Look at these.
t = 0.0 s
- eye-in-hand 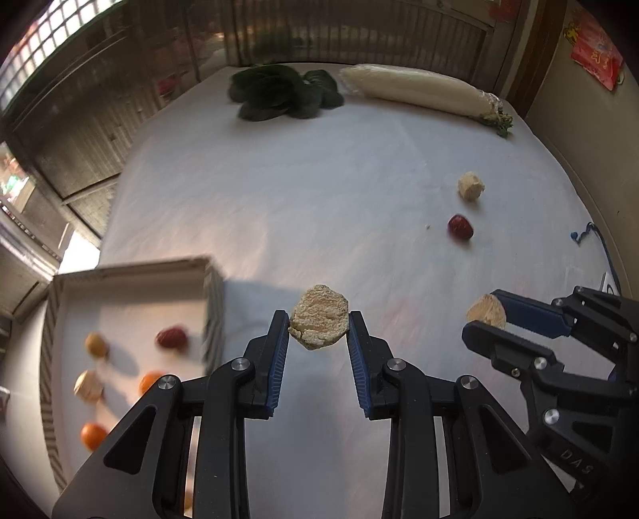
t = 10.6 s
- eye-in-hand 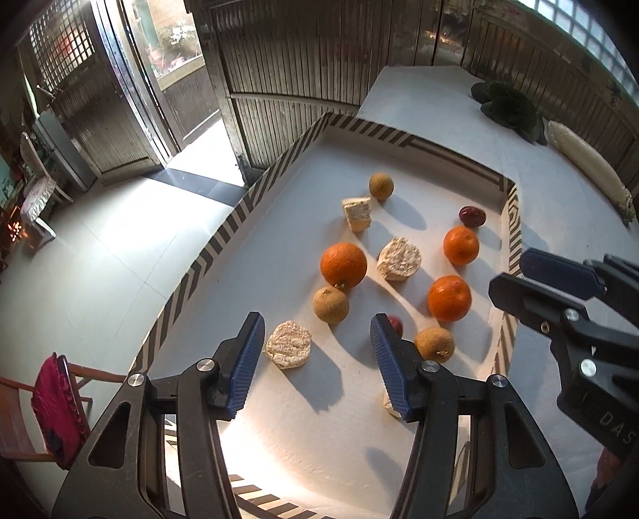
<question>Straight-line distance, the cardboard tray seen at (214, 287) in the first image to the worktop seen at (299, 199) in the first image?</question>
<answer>roughly 11.9 centimeters</answer>
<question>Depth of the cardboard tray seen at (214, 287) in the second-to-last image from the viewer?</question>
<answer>That's 16.5 centimeters.</answer>
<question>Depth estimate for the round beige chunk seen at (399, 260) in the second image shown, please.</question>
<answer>Maybe 16.9 centimeters.</answer>
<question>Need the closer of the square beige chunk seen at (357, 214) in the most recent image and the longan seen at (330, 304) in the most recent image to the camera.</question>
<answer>The longan.</answer>
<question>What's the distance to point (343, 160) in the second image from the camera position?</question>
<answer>Its depth is about 24.5 centimeters.</answer>
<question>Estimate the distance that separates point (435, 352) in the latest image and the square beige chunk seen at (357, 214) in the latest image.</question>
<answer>11.4 centimeters or so.</answer>
